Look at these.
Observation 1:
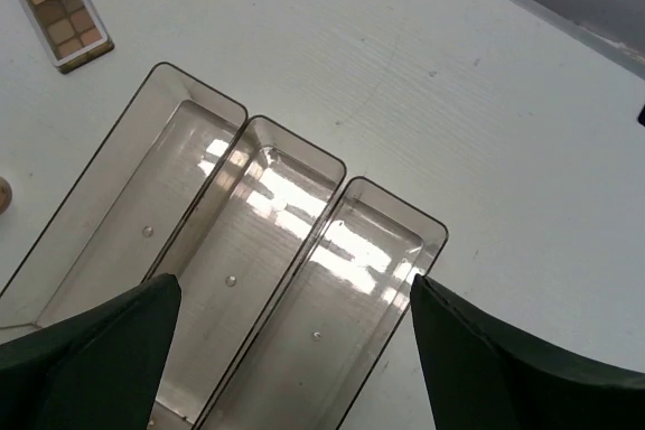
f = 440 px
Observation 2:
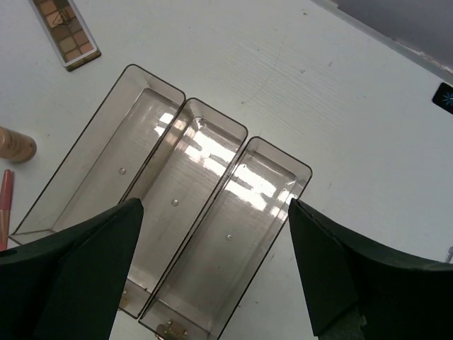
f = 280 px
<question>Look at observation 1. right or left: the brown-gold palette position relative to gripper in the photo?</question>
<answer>left</answer>
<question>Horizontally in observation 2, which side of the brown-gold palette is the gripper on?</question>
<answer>right</answer>
